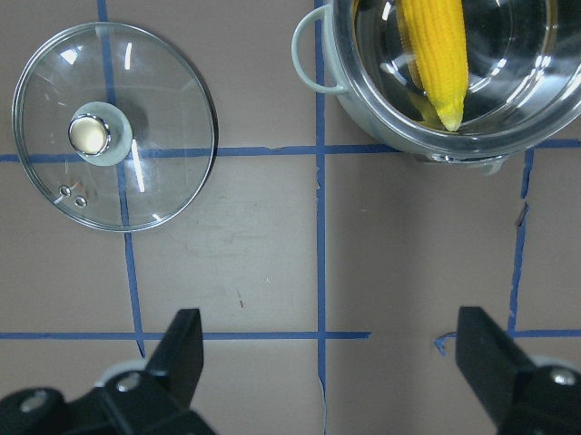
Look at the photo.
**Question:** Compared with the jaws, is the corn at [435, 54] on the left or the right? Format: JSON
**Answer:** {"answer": "right"}

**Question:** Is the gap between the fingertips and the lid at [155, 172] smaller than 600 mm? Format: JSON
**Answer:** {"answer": true}

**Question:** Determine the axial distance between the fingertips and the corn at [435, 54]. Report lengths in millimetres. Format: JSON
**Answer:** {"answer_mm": 255}

